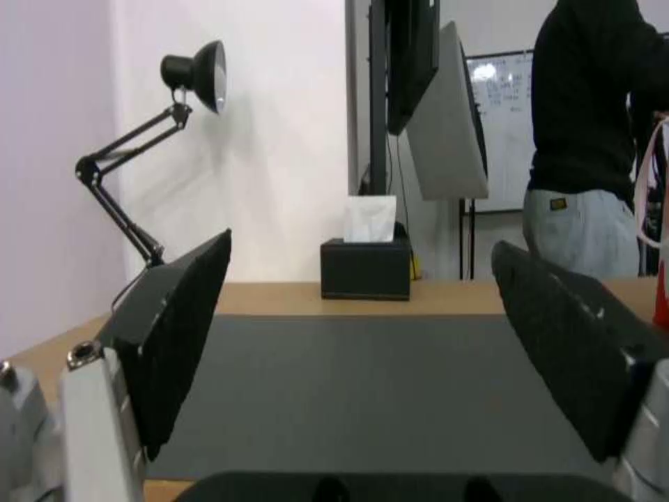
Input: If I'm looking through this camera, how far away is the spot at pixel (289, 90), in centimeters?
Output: 92.1
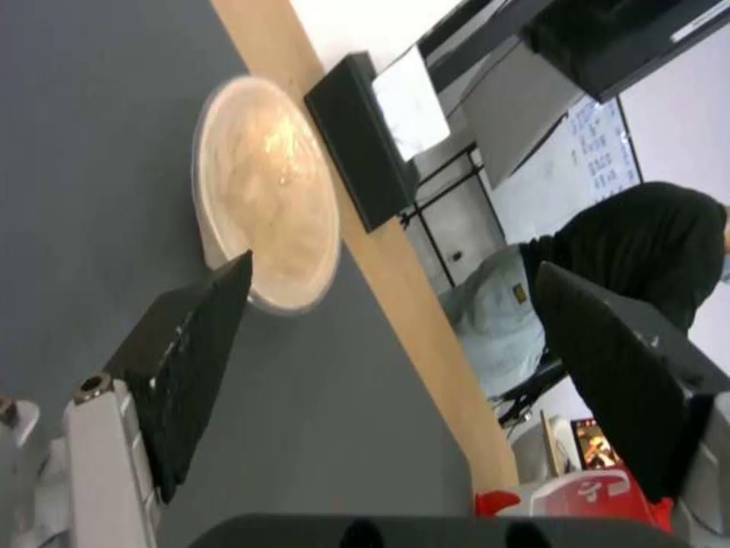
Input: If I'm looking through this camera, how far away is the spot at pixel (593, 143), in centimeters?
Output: 243.5
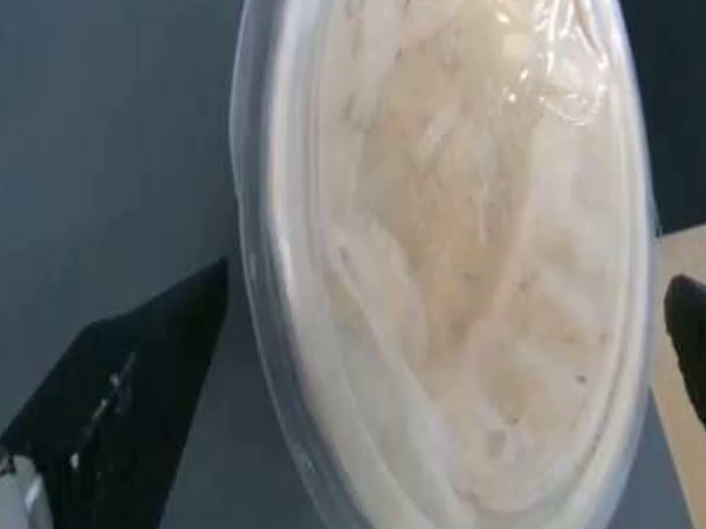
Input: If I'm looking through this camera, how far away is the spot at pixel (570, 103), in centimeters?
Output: 21.3
